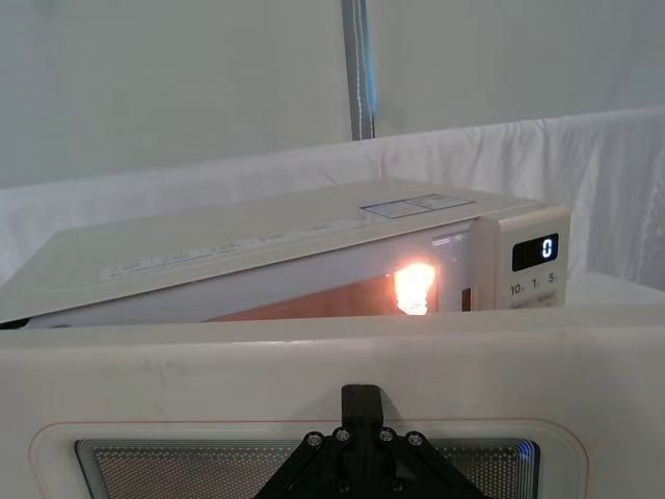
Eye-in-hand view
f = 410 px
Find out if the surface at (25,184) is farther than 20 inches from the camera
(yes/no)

yes

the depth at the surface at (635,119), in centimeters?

86.9 centimeters

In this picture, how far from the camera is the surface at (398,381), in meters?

0.170 meters

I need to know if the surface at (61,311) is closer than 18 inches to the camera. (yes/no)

yes

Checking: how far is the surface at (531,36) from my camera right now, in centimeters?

101.6 centimeters

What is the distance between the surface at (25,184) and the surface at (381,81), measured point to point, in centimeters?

71.4 centimeters

